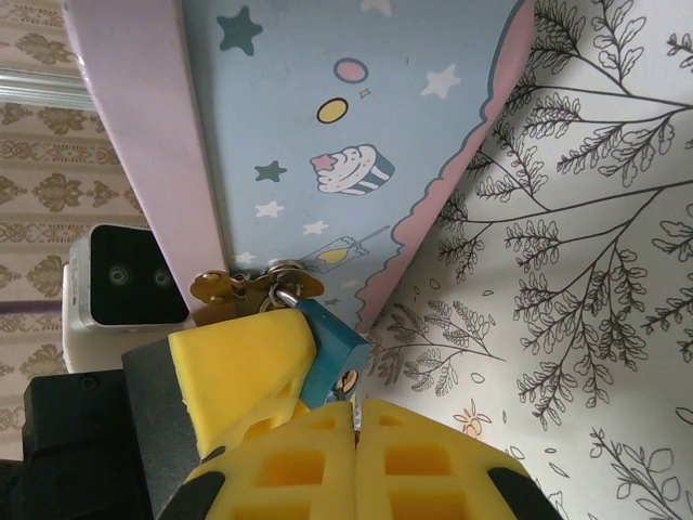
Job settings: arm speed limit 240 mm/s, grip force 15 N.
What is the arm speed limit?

The arm speed limit is 240 mm/s.

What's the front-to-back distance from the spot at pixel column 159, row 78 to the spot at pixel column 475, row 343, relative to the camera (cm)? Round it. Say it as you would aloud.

seven centimetres

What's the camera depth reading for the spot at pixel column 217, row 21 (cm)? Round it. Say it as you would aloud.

six centimetres

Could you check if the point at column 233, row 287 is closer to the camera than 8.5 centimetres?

no

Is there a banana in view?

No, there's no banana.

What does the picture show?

Yellow gripper fingers are near a small padlock on a pastel blue and pink box decorated with stars and a cupcake, resting on a surface with a leafy print.

